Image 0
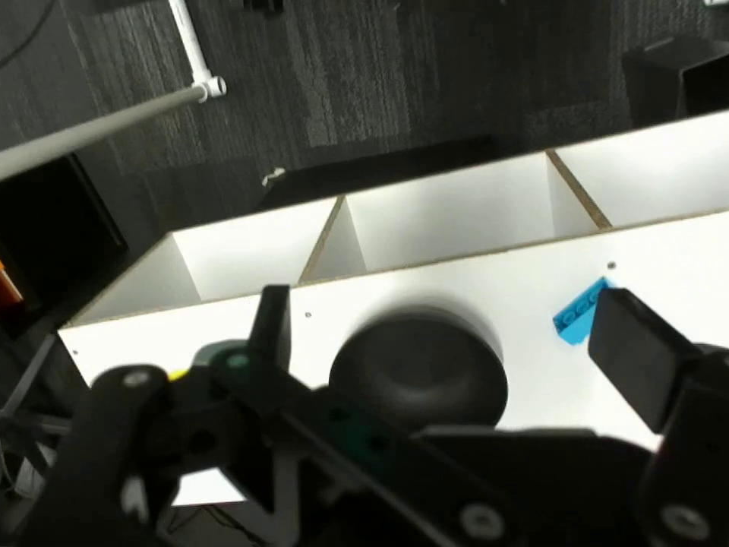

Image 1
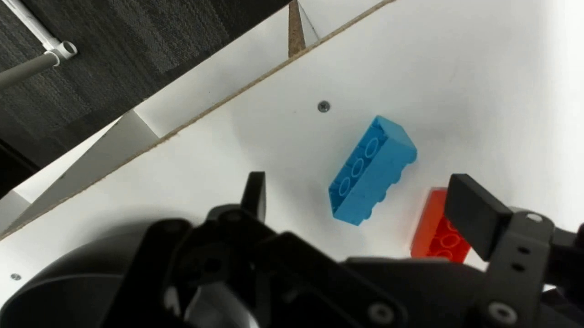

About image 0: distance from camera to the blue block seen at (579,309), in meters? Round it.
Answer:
0.55 m.
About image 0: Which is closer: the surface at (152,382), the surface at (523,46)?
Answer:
The surface at (152,382).
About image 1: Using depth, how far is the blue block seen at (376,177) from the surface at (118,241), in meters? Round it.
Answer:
0.18 m.
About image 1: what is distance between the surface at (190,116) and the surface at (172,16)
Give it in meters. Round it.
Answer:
0.55 m.
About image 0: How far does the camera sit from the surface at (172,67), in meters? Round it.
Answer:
1.32 m.
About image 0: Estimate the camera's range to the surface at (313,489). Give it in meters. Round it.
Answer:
0.10 m.
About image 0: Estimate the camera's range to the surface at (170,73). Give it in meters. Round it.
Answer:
1.32 m.
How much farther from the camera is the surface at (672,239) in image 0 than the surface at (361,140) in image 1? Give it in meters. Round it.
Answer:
0.29 m.
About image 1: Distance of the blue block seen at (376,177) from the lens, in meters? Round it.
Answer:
0.20 m.
